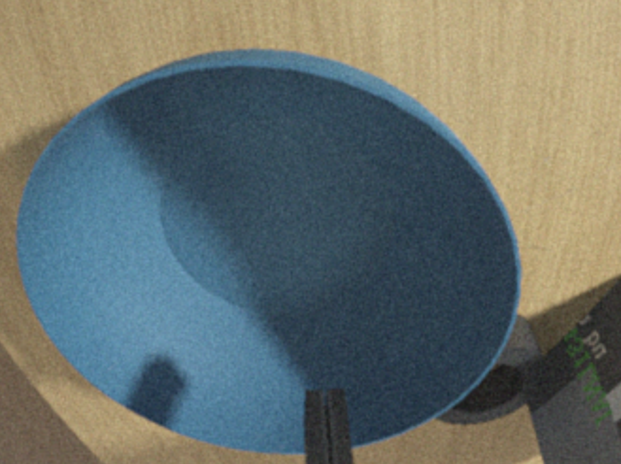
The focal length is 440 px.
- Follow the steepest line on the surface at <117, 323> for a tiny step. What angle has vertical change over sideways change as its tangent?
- 66 degrees.
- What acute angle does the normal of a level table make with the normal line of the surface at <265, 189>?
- 0 degrees.
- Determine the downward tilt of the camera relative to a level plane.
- 56 degrees.
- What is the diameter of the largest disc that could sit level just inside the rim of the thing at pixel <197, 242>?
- 11.9 cm.
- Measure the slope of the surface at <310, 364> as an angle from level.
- 50 degrees.
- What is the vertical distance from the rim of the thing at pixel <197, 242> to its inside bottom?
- 4.3 cm.
